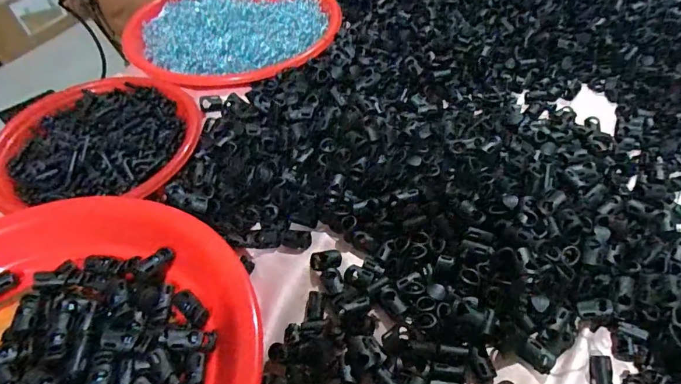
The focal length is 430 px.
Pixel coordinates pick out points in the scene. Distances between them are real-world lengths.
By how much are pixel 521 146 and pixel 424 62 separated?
13.2 centimetres

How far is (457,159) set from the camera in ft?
1.049

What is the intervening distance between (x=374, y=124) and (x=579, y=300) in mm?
192

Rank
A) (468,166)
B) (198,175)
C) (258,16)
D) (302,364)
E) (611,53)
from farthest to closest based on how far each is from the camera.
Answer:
1. (258,16)
2. (611,53)
3. (198,175)
4. (468,166)
5. (302,364)

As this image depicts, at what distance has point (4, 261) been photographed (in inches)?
12.28

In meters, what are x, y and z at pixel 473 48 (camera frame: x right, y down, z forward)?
(0.126, -0.135, 0.401)

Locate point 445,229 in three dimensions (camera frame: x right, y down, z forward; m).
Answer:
(0.073, 0.026, 0.291)

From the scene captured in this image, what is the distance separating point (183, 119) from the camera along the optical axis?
0.384m

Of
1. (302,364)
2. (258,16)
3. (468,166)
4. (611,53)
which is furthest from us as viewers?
(258,16)

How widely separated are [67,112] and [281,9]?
9.26 inches

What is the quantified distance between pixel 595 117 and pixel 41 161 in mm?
459

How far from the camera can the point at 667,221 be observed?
0.921ft

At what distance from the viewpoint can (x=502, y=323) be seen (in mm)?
258

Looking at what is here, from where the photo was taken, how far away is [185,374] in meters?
0.251

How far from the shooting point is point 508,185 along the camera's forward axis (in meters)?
0.299

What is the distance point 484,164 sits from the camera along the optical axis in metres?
0.313

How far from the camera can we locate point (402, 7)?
0.458 metres

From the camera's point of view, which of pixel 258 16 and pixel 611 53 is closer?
pixel 611 53

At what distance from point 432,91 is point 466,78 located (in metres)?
0.035

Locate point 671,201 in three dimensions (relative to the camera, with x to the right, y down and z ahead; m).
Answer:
(0.247, 0.007, 0.303)

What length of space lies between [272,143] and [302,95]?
0.050 meters

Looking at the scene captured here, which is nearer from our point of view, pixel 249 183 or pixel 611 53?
pixel 249 183

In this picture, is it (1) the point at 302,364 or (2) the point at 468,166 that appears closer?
(1) the point at 302,364
